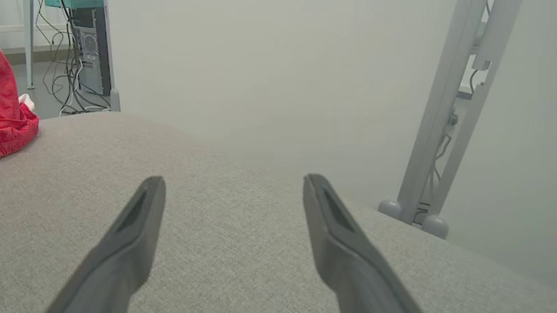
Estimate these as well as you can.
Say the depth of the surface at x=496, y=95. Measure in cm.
approximately 51.9 centimetres

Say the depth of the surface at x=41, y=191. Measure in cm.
approximately 30.6 centimetres

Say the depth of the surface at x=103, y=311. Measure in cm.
approximately 6.2 centimetres

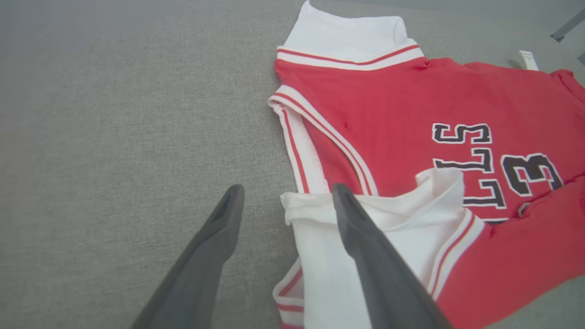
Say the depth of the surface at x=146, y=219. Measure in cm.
approximately 13.7 centimetres

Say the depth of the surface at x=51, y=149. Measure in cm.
approximately 14.6 centimetres

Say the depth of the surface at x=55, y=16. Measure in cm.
approximately 21.4 centimetres

